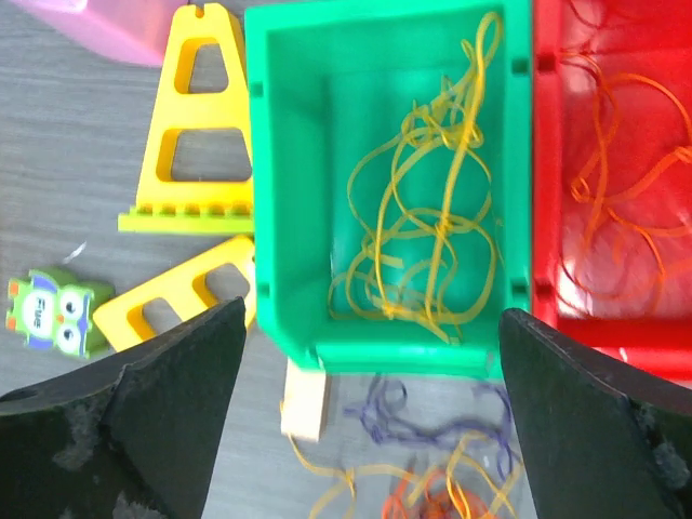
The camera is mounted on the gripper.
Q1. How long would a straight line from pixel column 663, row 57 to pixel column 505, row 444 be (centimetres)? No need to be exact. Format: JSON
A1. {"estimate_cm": 23}

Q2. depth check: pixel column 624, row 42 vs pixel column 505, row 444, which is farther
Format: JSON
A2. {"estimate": "pixel column 505, row 444"}

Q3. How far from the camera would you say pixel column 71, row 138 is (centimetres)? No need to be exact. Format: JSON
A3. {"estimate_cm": 33}

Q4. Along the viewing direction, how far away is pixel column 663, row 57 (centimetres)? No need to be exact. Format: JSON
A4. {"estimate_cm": 23}

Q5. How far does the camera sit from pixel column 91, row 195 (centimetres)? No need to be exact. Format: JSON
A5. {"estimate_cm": 33}

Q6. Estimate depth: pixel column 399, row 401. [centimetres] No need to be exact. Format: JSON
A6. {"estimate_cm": 29}

